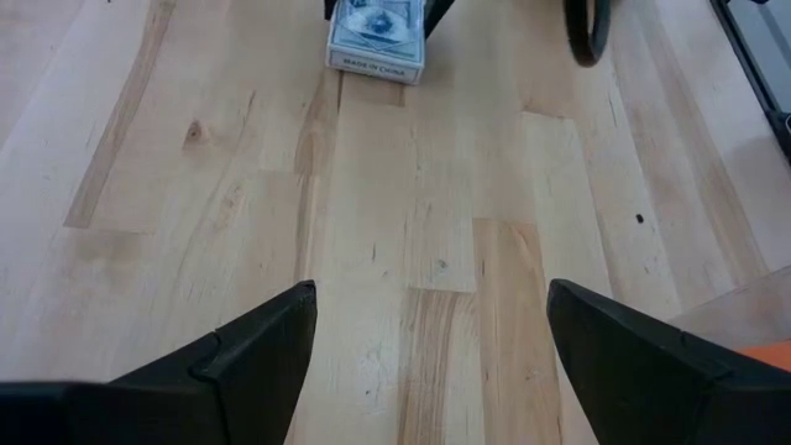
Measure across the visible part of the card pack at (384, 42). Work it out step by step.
Physical span ≈ 6.8 cm
Opposite edges: (326, 42), (424, 42)
Apparent span = 424 − 326 = 98 px
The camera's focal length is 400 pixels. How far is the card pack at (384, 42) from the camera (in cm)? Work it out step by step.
Depth = focal length × physical span ÷ apparent span = 400 × 6.8 ÷ 98 = 27.8 cm
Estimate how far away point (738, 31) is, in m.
0.387
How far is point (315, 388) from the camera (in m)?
0.191
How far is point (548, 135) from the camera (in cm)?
28.9
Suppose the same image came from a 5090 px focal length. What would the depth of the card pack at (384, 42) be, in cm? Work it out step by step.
Depth = focal length × physical span ÷ apparent span = 5090 × 6.8 ÷ 98 = 353.2 cm
